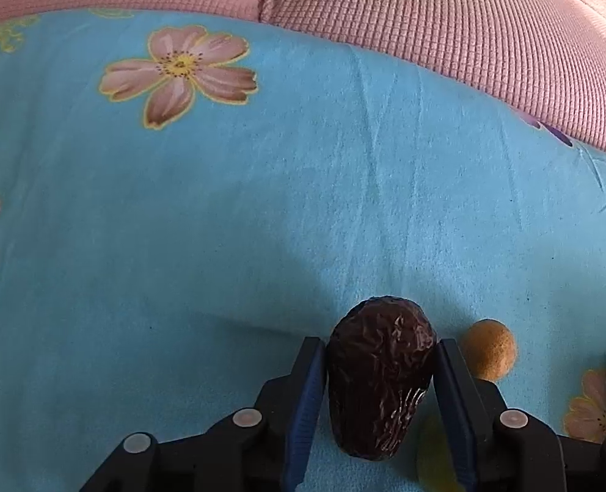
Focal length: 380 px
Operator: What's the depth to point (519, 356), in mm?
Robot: 152 millimeters.
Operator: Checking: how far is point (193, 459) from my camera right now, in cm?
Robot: 7.0 centimeters.
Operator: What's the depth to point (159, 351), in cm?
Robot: 13.1 centimeters.
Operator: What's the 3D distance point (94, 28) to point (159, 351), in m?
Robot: 0.204 meters.
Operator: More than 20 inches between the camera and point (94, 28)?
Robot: No.
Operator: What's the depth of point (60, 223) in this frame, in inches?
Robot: 5.6 inches.
